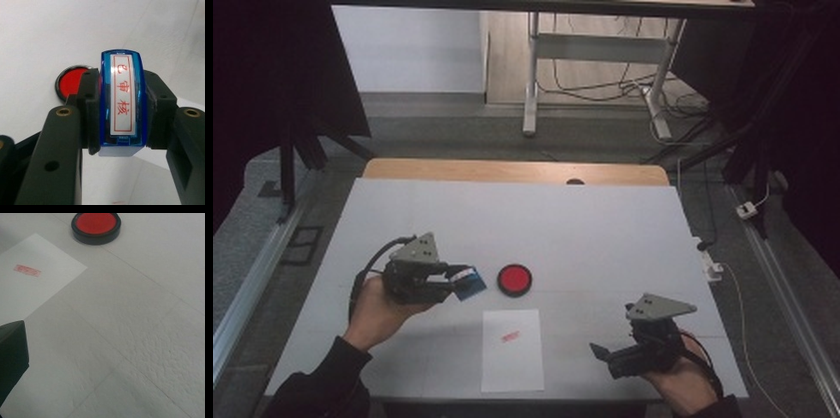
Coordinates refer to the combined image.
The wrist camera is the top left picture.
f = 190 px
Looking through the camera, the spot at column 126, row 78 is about 4 inches away.
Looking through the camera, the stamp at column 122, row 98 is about 4 inches away.
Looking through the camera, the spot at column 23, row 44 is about 12 inches away.
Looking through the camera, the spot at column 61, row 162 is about 2 inches away.
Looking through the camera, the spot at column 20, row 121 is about 9 inches away.
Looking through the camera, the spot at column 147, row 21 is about 14 inches away.
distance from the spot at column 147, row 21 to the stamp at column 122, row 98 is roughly 12 inches
